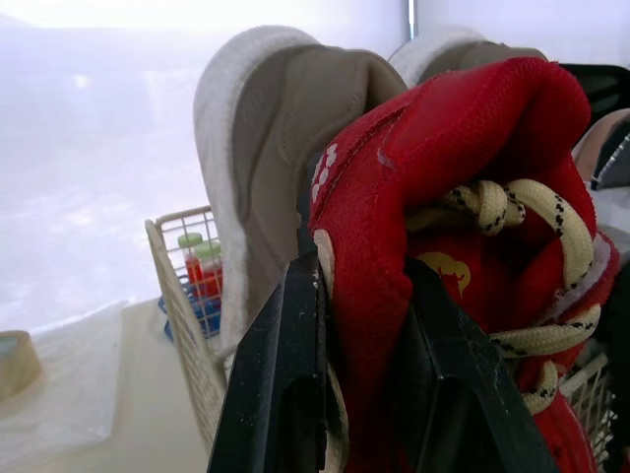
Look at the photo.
(1) Can you tell how far the spot at (356, 158) is from the camera?
Solution: 86 millimeters
(2) The spot at (45, 434) or the spot at (460, 240): which one is nearer the camera?
Solution: The spot at (460, 240)
(3) What depth does the camera see the spot at (405, 288) at?
Solution: 63 millimeters
(4) Depth of the spot at (527, 184) from the viewer?
Solution: 73 millimeters
(5) How far is the spot at (527, 184) away from the spot at (356, 158)?
Solution: 34 millimeters
(6) Tell me the distance from the viewpoint to the spot at (380, 193).
Solution: 67 millimeters
(7) camera to the spot at (457, 118) distance pls
Solution: 64 millimeters
(8) If you measured straight from the spot at (380, 193) to the spot at (457, 118) with a ruler, what would you get?
Solution: 17 millimeters
